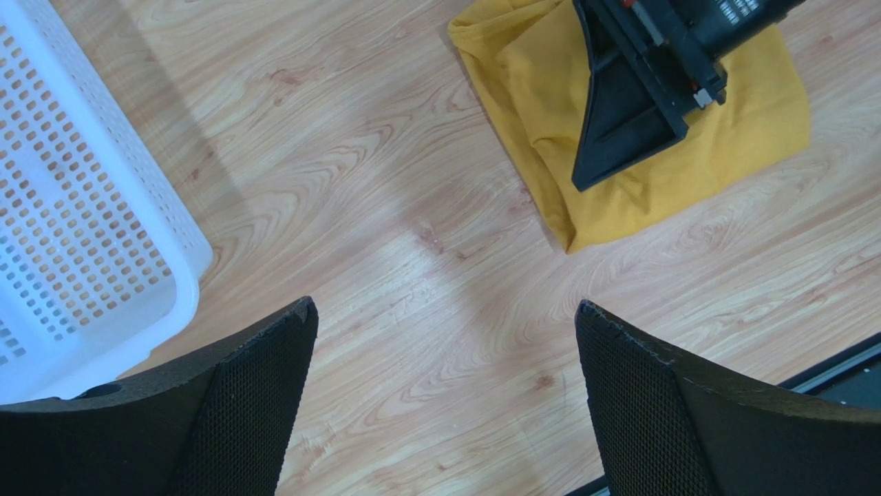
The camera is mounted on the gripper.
* **lateral correction for the shirt at (528, 93):** Right.
* **fingertip advance needed to reach the basket at (73, 238):** 6.9 inches.
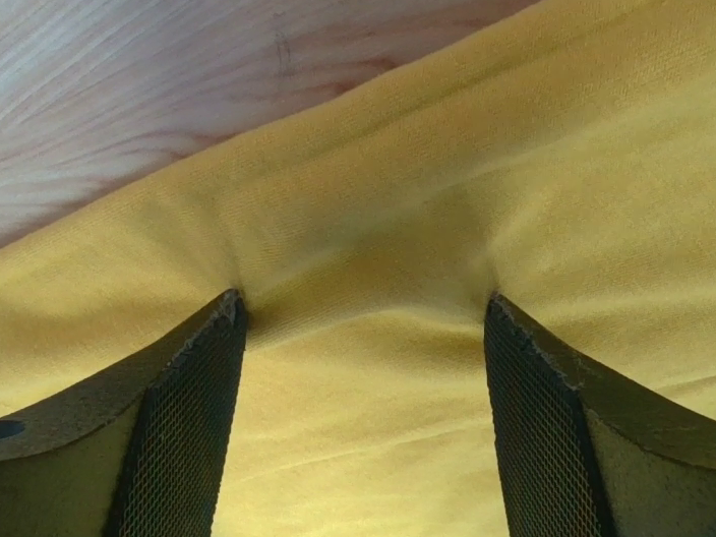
* **lateral correction for the cloth at (684, 157):** Right.
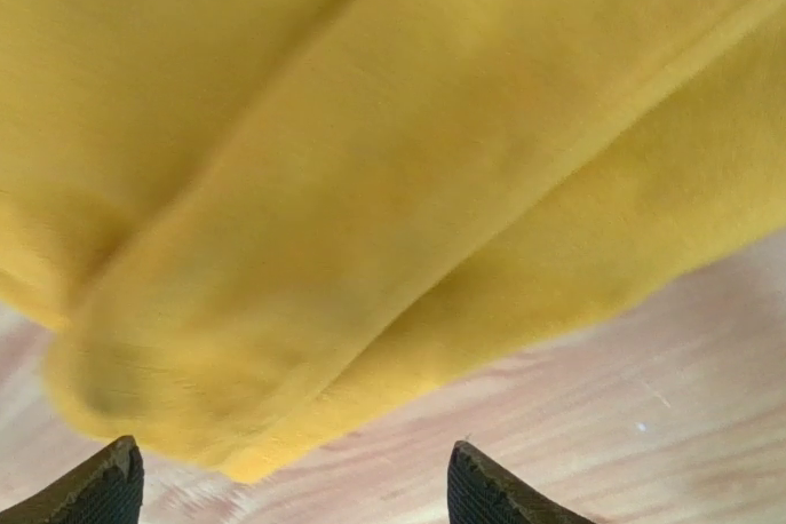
* **lateral correction for the mustard shirt at (378, 168):** Right.
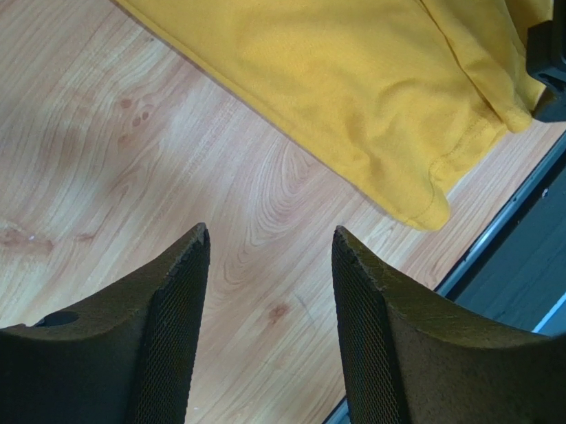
* **lateral correction for the yellow t-shirt at (342, 42):** Right.
